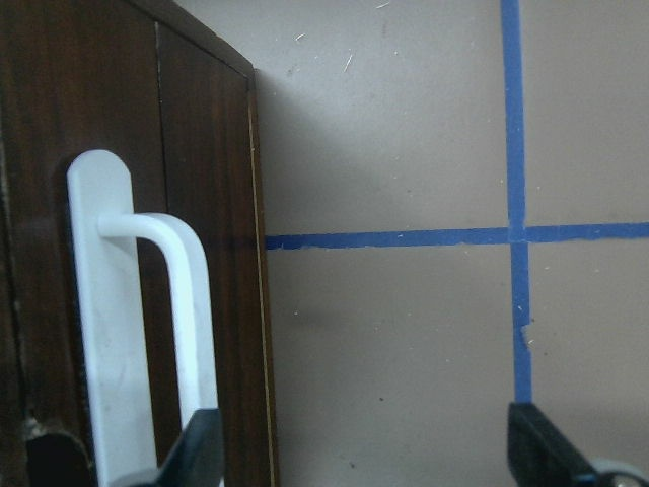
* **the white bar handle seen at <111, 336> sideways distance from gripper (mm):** left: 83
